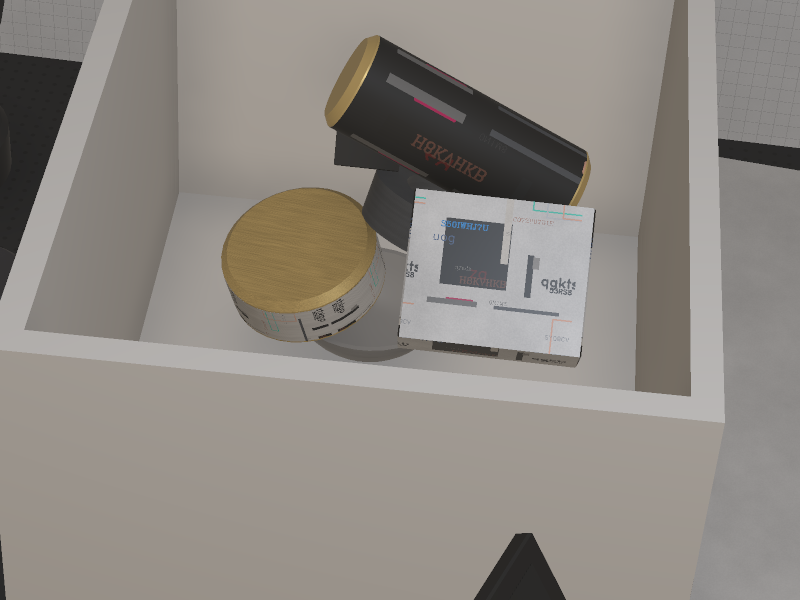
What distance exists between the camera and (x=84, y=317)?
107.8cm

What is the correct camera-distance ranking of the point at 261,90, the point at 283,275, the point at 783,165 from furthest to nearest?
1. the point at 783,165
2. the point at 261,90
3. the point at 283,275

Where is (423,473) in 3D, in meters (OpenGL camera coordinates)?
(0.010, -0.072, -0.951)

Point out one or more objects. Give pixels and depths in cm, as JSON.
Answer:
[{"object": "box", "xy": [496, 278], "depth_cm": 114.0}]

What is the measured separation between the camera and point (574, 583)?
985 millimetres

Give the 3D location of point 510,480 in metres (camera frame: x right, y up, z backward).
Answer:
(0.046, -0.075, -0.949)

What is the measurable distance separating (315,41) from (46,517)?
0.393 metres

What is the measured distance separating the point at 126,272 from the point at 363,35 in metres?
0.200

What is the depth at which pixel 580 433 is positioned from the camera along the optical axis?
0.928 metres

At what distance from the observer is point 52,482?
3.197 feet

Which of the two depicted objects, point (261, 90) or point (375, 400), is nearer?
point (375, 400)

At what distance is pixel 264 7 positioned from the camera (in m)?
1.271

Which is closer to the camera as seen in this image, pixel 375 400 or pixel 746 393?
pixel 375 400

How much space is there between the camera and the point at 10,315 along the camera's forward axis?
0.944 m

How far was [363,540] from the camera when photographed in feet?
3.215

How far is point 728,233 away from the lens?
136.4 cm

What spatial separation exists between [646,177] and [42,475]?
18.90 inches

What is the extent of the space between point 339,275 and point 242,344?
8.7 centimetres
